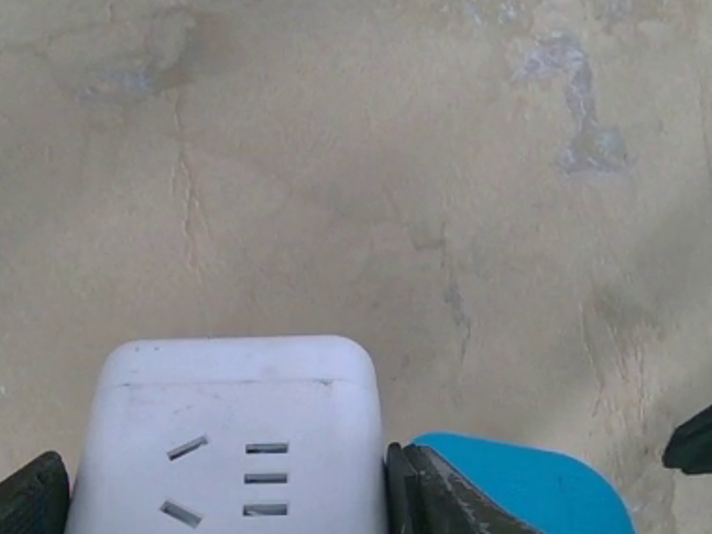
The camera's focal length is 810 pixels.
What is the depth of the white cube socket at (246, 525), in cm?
13.5
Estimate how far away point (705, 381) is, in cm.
30.6
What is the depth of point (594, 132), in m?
0.30
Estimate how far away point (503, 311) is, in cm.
28.6
